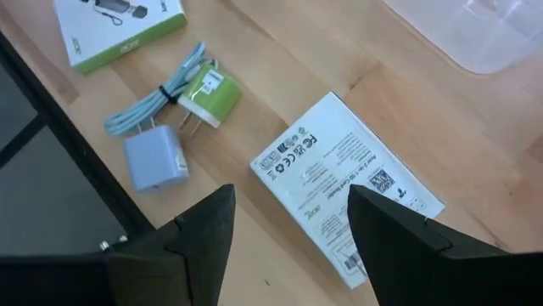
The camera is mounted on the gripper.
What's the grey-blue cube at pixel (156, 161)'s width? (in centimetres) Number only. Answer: 4.2
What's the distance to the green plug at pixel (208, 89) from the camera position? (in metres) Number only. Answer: 0.208
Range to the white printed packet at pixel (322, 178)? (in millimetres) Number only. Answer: 202
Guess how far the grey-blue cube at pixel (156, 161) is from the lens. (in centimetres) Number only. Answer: 21.2
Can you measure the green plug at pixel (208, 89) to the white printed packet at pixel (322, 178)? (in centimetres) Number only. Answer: 10.8
